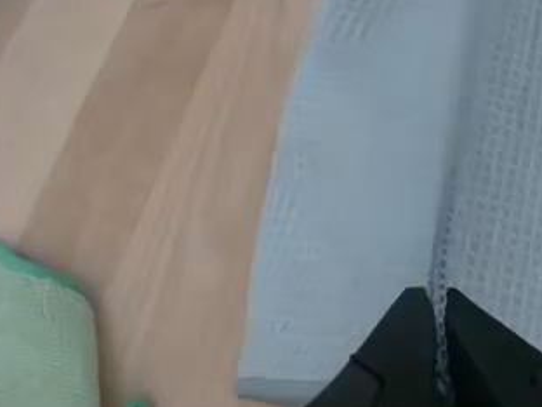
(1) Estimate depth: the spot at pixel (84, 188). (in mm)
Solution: That's 289 mm.
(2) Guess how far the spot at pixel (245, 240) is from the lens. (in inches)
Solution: About 10.9 in from the camera.
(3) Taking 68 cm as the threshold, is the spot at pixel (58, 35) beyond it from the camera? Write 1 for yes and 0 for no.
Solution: 0
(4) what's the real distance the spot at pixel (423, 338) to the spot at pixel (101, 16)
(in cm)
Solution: Just about 28.2 cm.
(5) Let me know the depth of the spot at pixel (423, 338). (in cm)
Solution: Roughly 7.8 cm from the viewpoint.
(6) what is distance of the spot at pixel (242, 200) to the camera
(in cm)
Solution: The depth is 28.3 cm.
